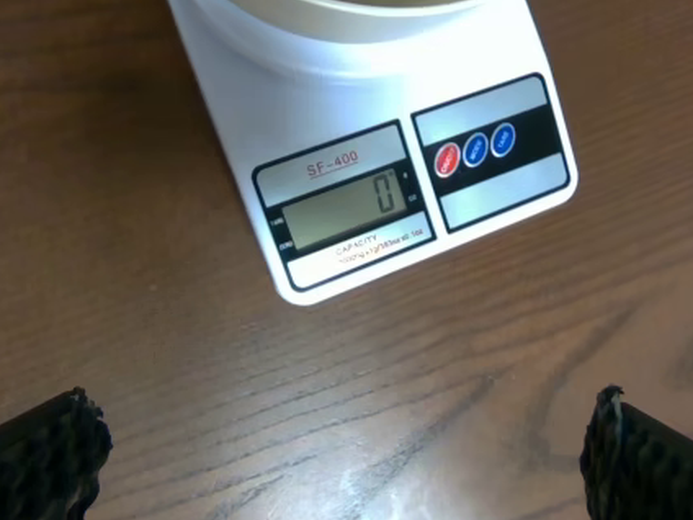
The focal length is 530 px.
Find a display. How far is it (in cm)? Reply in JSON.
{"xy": [365, 201], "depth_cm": 22.7}
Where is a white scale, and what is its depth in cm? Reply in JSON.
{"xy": [397, 141], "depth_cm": 22.8}
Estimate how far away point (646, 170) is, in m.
0.276
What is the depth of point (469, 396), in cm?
25.2
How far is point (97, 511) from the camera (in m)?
0.219
